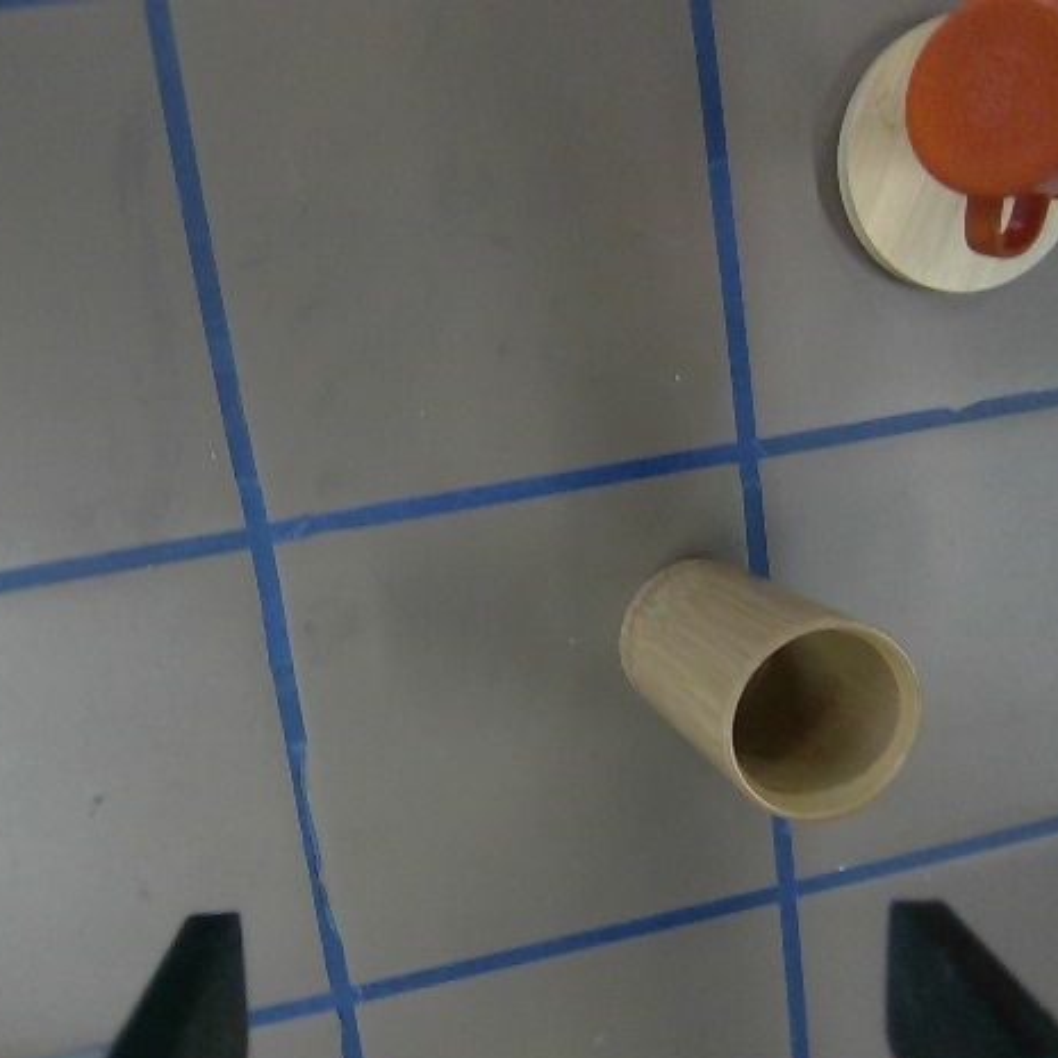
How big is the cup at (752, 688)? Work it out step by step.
Physical size ≈ 14.2 cm
Opposite edges: (621, 630), (904, 756)
Size in pixels = √((904 - 621)² + (756 - 630)²) = 310 px
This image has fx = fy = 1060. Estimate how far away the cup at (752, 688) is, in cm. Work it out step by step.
Depth = focal length · physical size / size in pixels = 1060 · 14.2 / 310 = 48.6 cm
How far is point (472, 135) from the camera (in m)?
0.470
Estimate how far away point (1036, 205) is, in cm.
39.8
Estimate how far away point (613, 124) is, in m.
0.480
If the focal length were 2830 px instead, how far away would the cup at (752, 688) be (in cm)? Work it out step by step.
Depth = focal length · physical size / size in pixels = 2830 · 14.2 / 310 = 129.6 cm
